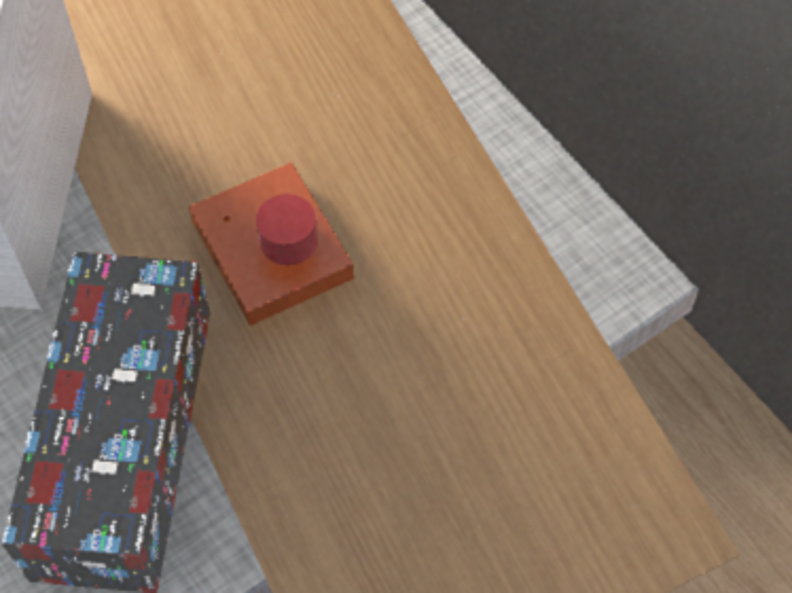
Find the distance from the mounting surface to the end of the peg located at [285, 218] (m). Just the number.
0.022

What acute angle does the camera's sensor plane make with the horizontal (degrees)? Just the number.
30

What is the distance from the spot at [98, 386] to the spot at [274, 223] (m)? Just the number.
0.138

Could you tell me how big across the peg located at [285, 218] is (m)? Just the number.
0.033

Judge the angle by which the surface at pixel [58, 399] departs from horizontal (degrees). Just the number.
0

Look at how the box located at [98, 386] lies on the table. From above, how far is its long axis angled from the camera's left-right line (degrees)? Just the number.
84

